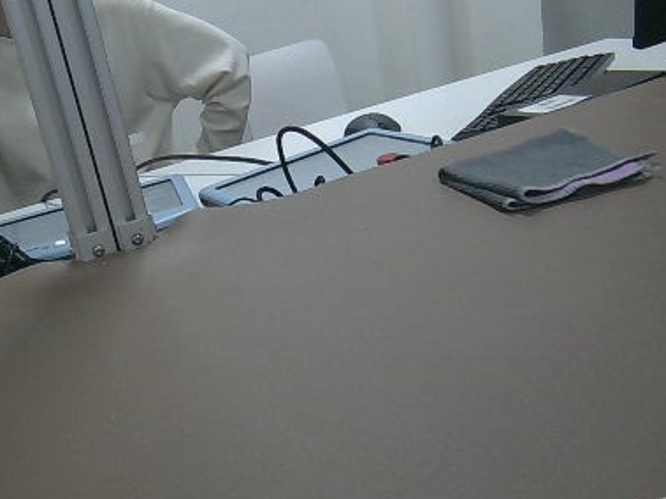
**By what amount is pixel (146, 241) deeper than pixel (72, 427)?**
roughly 251 mm

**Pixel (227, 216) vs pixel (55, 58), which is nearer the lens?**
pixel (55, 58)

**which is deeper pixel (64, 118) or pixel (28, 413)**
pixel (64, 118)

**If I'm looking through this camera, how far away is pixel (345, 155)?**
roughly 1125 mm

